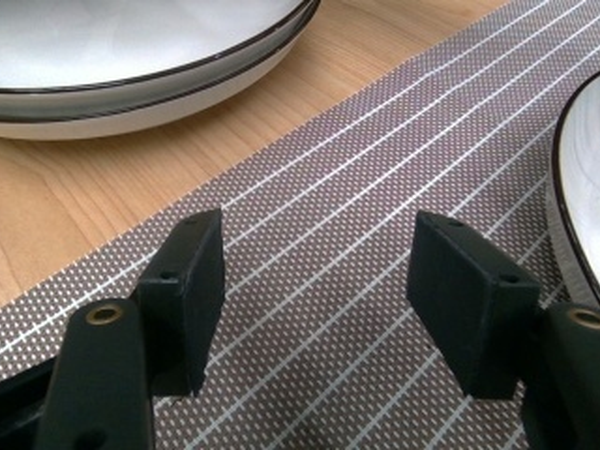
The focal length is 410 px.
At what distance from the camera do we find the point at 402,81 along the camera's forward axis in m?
0.18

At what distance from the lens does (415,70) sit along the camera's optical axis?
0.604 ft

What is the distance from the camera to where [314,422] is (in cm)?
10.2

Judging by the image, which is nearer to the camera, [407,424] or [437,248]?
[437,248]

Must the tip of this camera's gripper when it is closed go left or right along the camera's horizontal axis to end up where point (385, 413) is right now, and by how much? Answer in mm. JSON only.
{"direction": "right", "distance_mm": 19}

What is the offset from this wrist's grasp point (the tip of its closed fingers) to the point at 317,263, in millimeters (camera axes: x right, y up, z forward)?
(3, -5, 13)

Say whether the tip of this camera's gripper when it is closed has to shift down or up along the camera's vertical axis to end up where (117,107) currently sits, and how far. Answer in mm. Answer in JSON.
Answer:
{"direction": "up", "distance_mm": 39}

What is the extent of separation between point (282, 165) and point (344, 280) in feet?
0.16

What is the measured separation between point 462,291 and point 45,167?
13.8 cm

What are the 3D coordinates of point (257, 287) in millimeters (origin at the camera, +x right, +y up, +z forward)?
(-13, -19, 120)

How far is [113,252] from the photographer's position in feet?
0.40

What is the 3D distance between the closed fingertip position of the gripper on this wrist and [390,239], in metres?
0.03

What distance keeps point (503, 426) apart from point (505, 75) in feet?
0.49

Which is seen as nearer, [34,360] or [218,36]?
[34,360]

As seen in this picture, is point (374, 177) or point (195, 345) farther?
point (374, 177)

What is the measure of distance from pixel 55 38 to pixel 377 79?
0.452ft

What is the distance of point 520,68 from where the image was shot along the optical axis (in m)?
0.19

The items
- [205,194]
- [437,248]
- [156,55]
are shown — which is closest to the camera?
[437,248]

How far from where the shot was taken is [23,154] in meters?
0.14

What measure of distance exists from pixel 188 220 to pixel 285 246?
4.6cm

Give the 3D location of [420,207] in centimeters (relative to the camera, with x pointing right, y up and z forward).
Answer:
(4.1, 0.6, 14.2)

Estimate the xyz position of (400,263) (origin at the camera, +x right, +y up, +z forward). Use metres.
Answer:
(0.031, -0.012, 0.129)

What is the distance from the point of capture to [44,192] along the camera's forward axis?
0.13 m

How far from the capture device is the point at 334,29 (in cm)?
19.8

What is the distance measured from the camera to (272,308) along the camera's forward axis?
117mm

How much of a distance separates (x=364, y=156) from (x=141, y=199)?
8.1 centimetres

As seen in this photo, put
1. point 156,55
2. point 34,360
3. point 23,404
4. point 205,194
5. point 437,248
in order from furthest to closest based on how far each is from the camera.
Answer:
point 156,55, point 205,194, point 34,360, point 437,248, point 23,404
